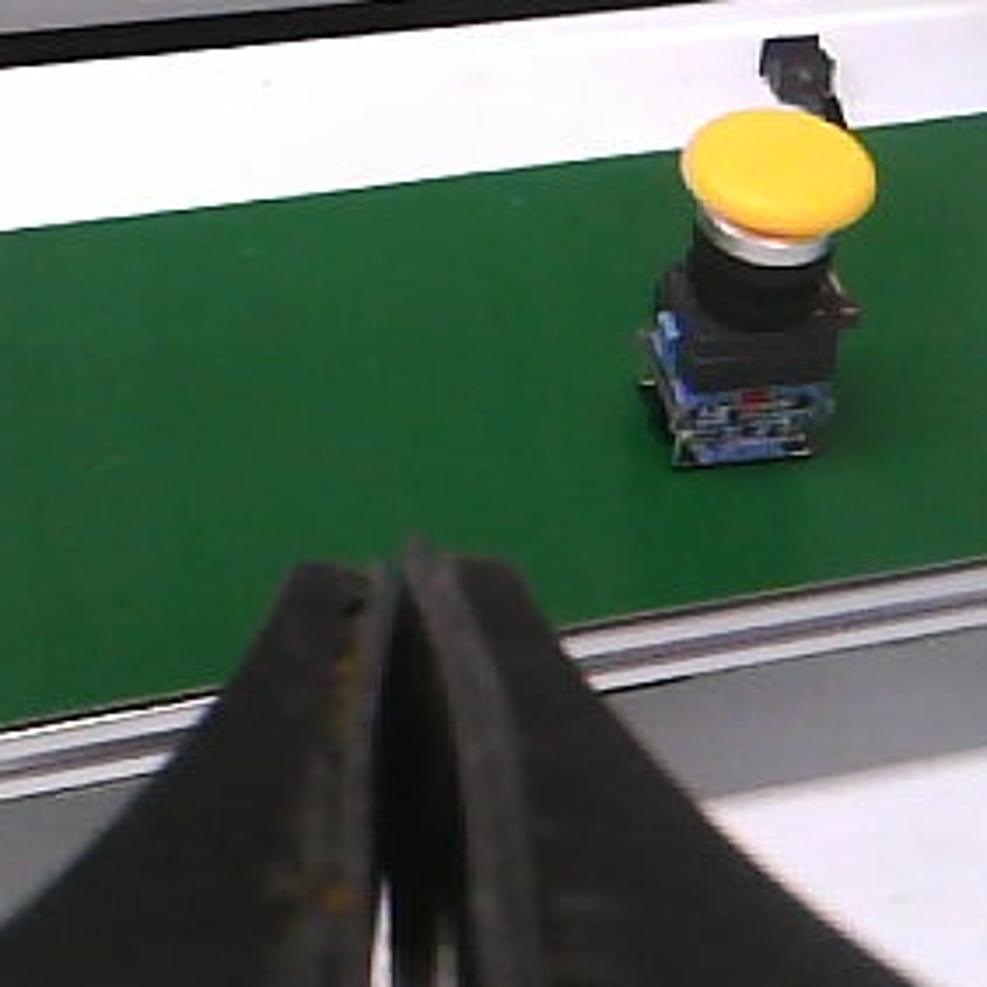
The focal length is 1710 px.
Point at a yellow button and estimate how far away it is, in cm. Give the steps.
Location: (768, 173)
Edge pixels: (684, 173), (873, 173)
Apparent size = 873 − 684 = 189 px
Real size ≈ 3.8 cm
Distance from the camera = focal length × real size / apparent size = 1710 × 3.8 / 189 = 34.4 cm
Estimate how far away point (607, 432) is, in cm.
38.4
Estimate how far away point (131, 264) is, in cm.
42.3
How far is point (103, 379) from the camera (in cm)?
39.3
